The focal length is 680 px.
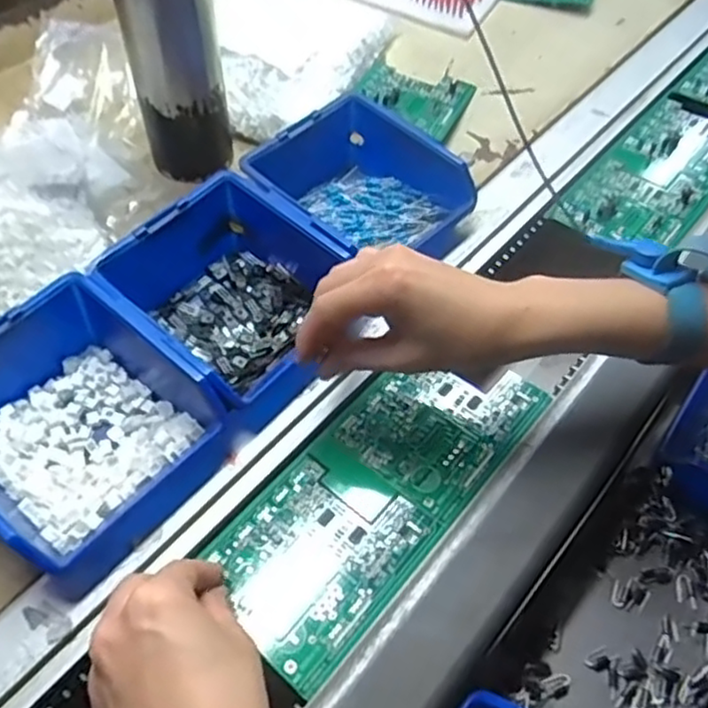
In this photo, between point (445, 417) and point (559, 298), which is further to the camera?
point (445, 417)

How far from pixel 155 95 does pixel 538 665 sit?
43.7 centimetres

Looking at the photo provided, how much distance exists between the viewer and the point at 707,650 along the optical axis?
378 millimetres

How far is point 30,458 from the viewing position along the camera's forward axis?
40.2cm

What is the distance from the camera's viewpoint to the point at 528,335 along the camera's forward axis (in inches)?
13.35

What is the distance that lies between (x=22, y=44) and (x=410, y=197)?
1.210ft

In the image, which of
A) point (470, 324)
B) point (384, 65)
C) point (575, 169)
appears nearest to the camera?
point (470, 324)

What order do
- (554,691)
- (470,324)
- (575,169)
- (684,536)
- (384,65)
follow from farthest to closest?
(384,65), (575,169), (684,536), (554,691), (470,324)

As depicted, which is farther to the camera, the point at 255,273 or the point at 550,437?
the point at 255,273

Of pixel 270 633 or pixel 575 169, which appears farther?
pixel 575 169

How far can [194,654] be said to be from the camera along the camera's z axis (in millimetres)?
278

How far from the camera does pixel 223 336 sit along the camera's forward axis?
451mm

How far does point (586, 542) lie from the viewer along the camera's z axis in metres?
0.414

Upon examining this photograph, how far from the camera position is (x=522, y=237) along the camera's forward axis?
0.507m

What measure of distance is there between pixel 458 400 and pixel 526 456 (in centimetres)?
5.7

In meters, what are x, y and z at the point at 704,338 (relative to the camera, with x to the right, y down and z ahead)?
(0.178, -0.008, 0.336)

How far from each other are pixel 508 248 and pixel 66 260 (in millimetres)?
309

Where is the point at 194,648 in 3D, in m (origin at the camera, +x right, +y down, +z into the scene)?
(-0.062, 0.116, 0.280)

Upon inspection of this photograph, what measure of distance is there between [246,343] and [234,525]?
11.9 cm

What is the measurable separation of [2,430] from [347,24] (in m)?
0.447

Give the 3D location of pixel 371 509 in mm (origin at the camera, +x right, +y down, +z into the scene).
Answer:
(11, 87, 387)

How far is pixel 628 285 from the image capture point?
0.350 m

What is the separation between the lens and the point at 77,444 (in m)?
0.408
